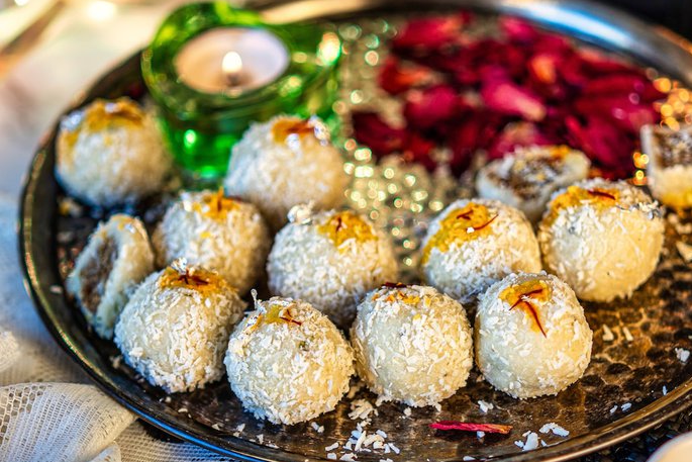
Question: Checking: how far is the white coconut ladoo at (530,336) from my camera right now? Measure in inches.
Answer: 20.4

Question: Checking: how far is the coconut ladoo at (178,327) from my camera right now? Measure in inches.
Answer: 20.8

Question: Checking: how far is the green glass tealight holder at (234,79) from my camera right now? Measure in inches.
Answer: 24.0

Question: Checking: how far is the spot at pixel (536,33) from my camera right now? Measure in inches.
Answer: 25.7

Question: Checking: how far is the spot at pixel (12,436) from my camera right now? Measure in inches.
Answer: 20.9

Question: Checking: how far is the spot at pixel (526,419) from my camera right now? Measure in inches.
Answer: 20.8

